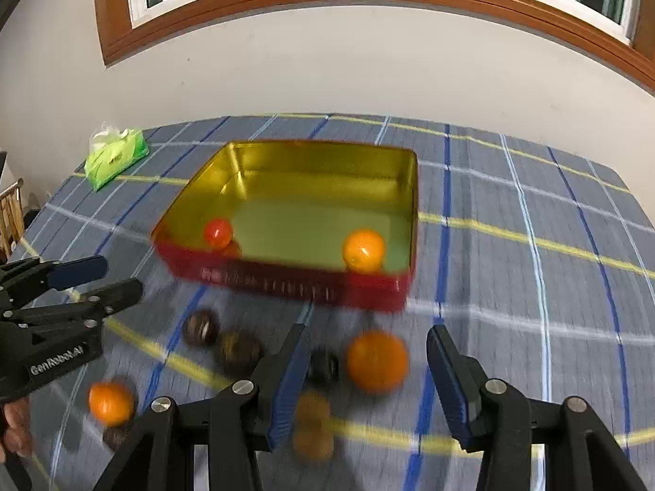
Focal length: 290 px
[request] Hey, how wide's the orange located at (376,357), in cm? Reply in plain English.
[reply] A grasp on the orange located at (376,357) requires a jaw opening of about 4.0 cm.
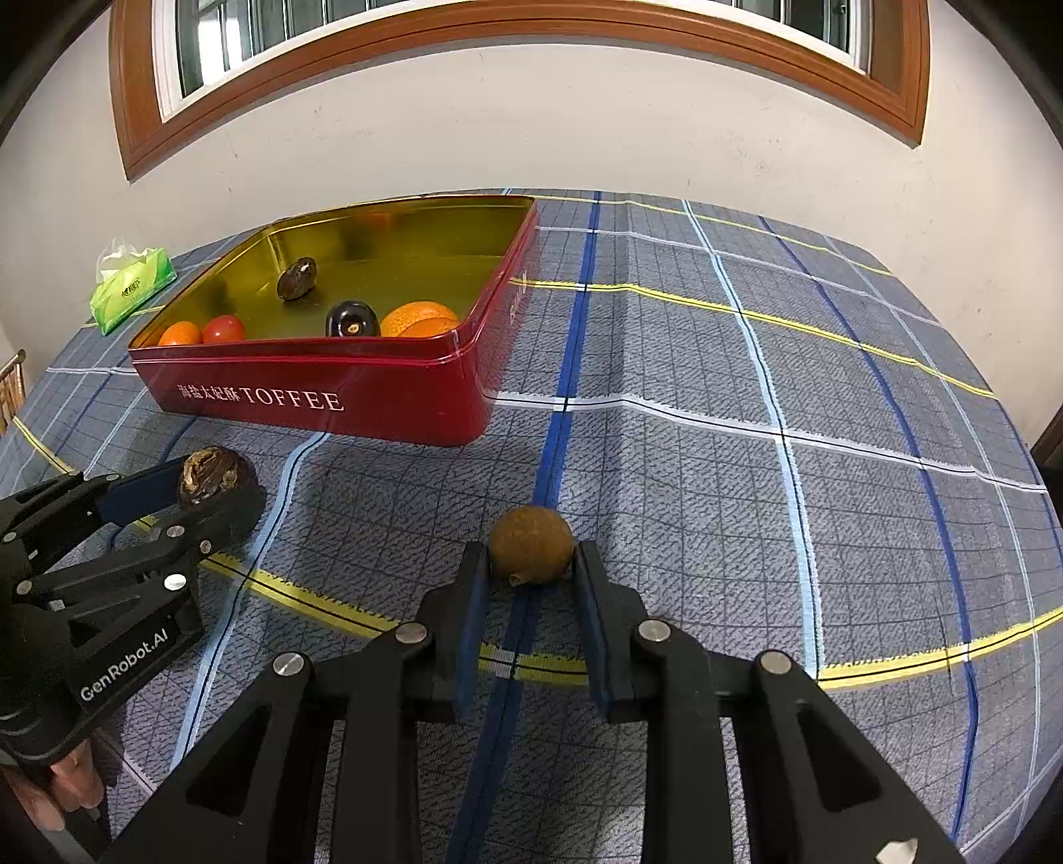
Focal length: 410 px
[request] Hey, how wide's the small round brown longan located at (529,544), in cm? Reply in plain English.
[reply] A grasp on the small round brown longan located at (529,544) requires a jaw opening of about 2.4 cm.
